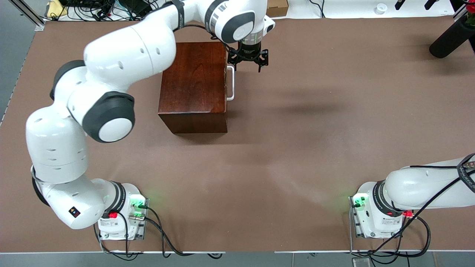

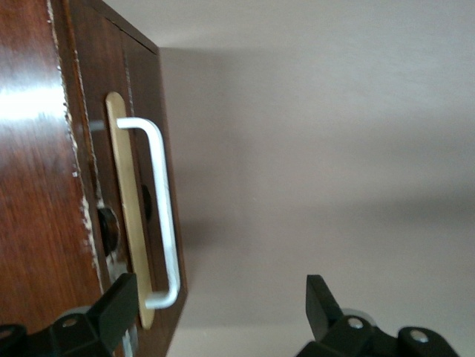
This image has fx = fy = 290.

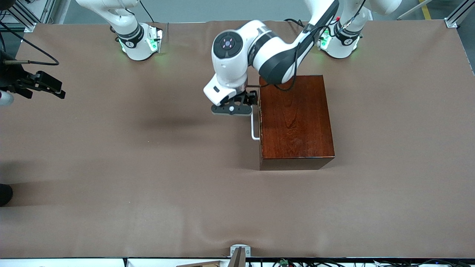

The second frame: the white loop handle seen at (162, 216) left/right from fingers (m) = left by 0.05
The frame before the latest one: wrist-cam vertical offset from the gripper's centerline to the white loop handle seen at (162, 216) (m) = up by 0.03
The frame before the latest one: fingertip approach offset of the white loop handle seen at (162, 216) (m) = 0.08
